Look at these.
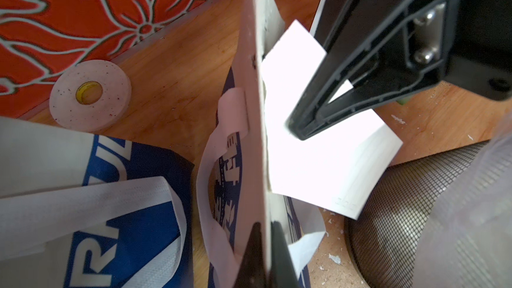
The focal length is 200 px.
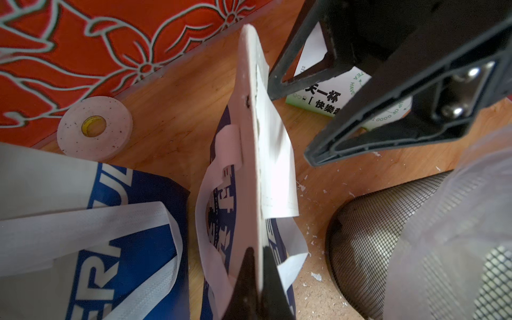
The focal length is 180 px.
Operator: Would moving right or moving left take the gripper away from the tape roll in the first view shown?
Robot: right
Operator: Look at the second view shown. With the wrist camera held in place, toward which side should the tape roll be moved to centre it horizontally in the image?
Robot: right
